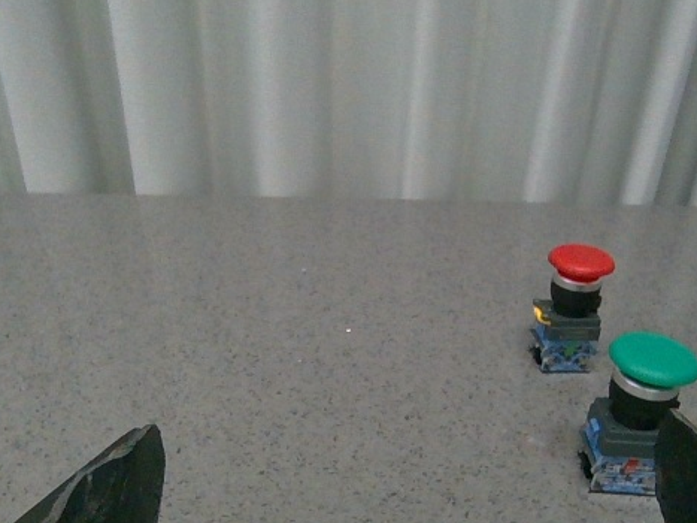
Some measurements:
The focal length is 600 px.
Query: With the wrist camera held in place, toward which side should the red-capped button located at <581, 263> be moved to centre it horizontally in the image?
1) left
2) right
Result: 1)
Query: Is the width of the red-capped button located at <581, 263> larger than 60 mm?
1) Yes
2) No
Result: 2)
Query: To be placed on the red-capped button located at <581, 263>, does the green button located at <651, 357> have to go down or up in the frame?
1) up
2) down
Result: 1)
